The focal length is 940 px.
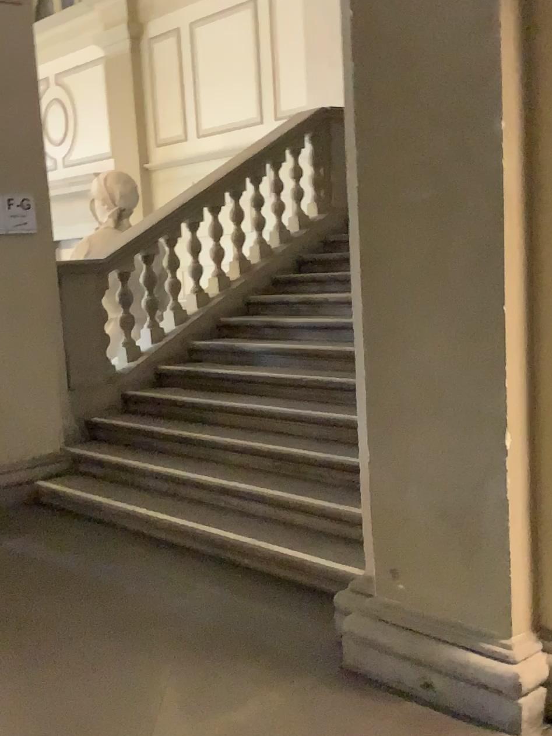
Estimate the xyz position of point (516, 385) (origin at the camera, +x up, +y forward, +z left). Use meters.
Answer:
(-0.05, 2.78, -0.70)

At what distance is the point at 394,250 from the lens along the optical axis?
3.02m

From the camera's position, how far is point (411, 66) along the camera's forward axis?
2.89m

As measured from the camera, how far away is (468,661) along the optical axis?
2.92 metres

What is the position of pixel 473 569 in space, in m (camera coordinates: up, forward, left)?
(-0.64, 2.97, -0.62)

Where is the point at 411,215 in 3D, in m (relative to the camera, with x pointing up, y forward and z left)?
(0.47, 2.96, -0.42)

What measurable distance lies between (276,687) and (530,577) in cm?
94

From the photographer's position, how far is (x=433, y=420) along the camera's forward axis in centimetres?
301

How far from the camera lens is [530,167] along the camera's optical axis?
276 cm

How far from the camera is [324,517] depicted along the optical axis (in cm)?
455

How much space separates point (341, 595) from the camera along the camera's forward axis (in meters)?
3.38

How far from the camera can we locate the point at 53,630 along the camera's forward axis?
3757 millimetres

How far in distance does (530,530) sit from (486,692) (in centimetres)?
51

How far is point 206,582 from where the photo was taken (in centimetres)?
424
